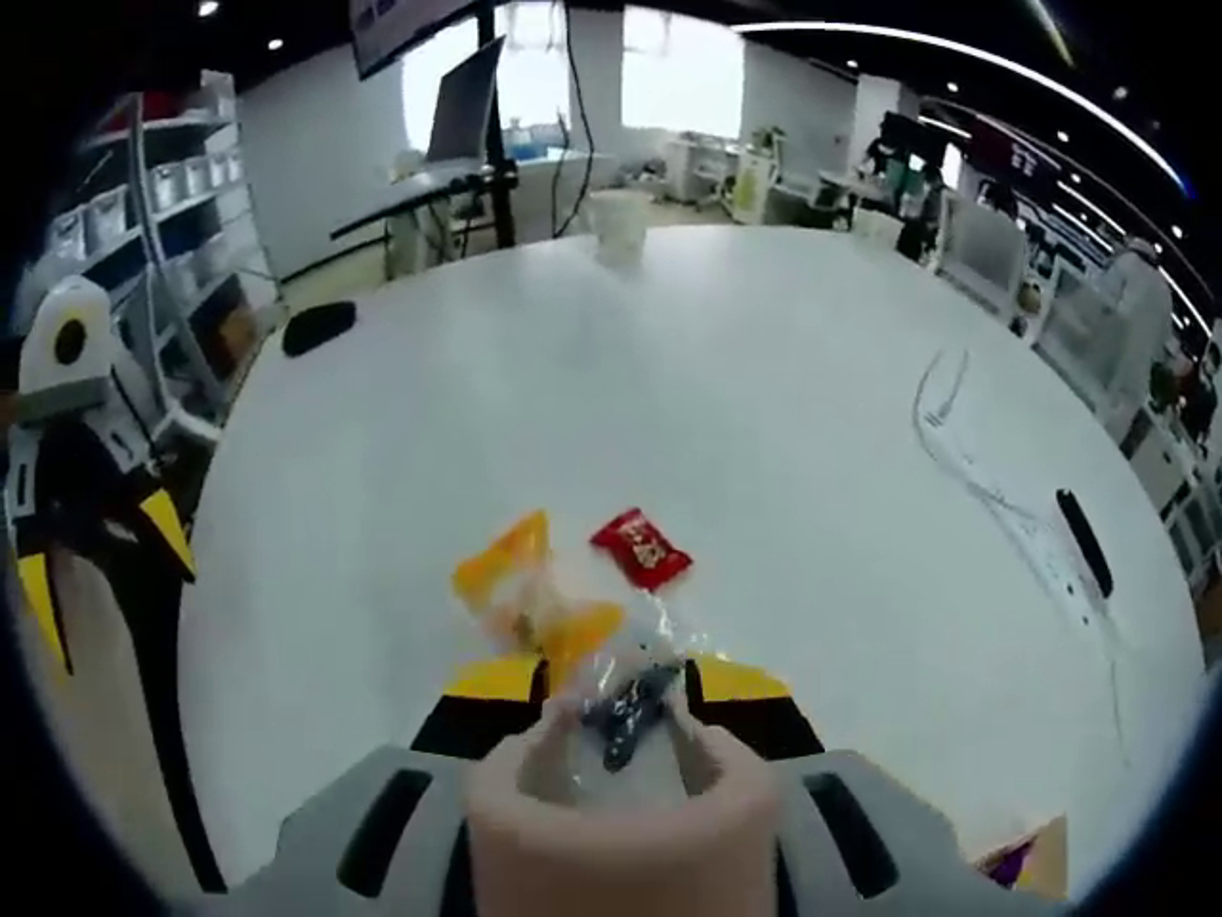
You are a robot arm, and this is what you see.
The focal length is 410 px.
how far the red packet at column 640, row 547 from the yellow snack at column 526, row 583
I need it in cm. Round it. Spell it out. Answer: Five centimetres
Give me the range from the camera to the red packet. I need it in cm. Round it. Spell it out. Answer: Eighteen centimetres
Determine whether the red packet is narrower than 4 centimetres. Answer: Yes
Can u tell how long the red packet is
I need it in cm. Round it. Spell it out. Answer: Four centimetres
